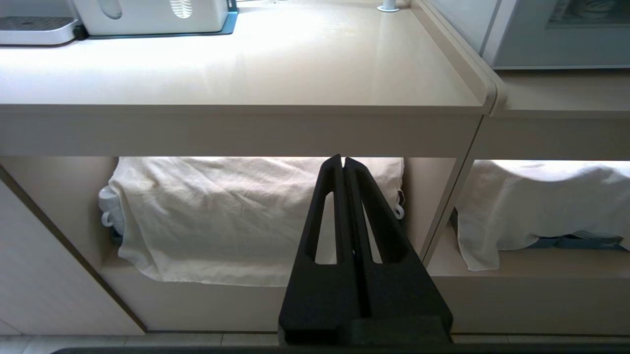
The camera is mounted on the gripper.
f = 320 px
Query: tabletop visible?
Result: yep
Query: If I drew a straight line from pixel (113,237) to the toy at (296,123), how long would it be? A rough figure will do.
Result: no toy visible
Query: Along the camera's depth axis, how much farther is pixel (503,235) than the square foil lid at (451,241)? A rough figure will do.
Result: not found
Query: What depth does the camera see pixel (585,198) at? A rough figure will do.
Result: 76 cm
